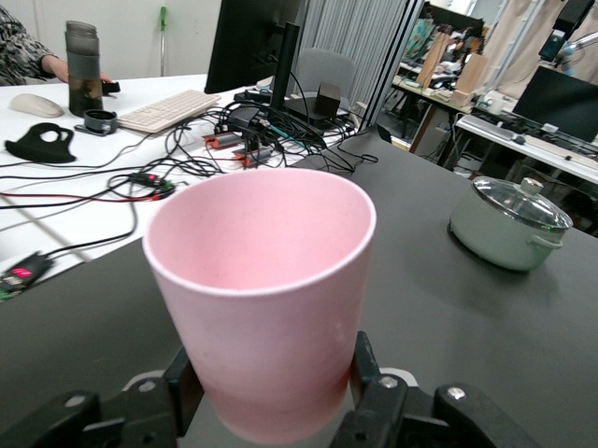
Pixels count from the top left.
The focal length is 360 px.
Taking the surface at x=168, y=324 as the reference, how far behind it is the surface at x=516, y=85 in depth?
~2769 millimeters.
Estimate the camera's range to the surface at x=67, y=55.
~853 millimeters.
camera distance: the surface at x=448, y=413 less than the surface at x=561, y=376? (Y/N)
Y.
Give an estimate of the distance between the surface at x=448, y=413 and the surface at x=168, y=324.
~454 millimeters.
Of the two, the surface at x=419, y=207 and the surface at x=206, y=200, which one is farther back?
The surface at x=419, y=207.
